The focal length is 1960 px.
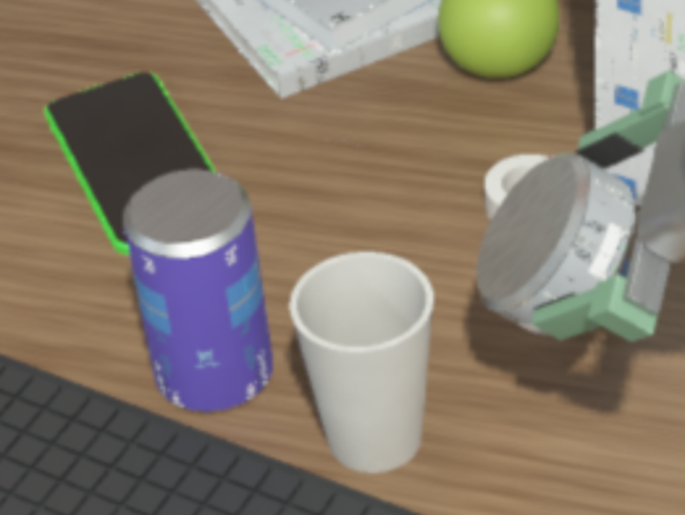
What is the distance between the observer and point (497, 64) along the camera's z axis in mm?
1220

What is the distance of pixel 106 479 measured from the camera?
100.6cm

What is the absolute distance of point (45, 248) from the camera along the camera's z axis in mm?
1168

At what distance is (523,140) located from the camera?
1206 millimetres

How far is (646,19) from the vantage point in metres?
1.063

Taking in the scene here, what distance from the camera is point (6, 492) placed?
39.70 inches

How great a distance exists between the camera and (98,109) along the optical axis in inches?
49.22

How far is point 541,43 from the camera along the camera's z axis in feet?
4.002
